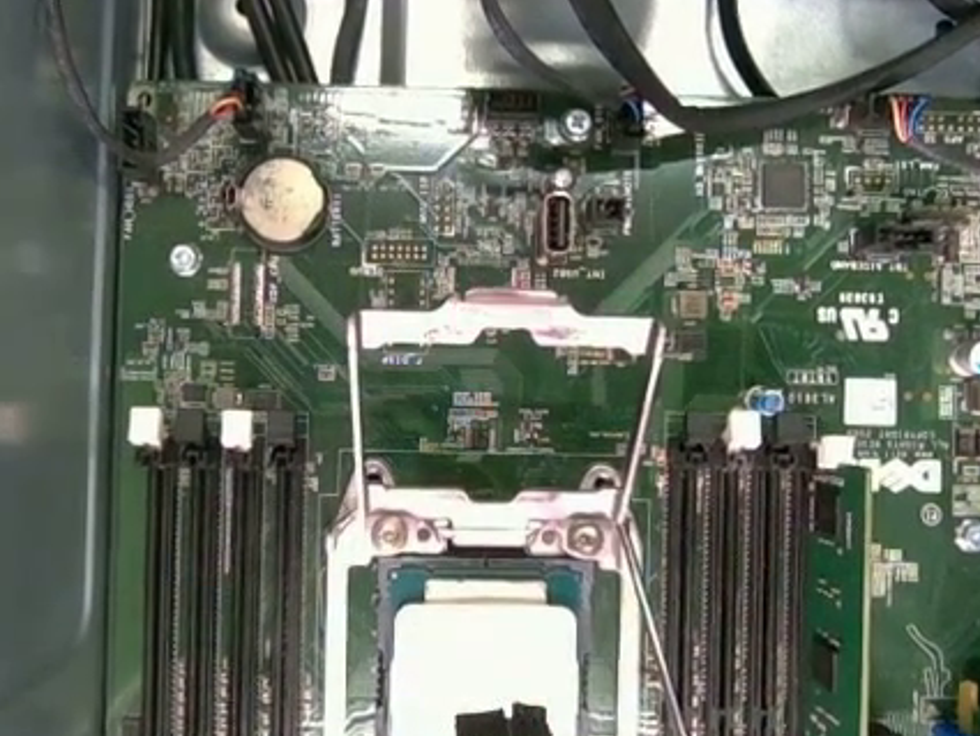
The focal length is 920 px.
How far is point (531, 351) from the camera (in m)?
0.22
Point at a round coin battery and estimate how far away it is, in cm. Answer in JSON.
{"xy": [277, 204], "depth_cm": 21.7}
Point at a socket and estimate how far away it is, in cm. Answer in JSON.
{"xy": [370, 598], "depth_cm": 22.0}
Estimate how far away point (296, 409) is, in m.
0.22
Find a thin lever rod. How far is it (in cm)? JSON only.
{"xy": [658, 644], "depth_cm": 21.9}
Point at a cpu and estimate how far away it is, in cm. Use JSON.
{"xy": [478, 684], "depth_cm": 21.1}
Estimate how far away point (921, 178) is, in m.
0.23
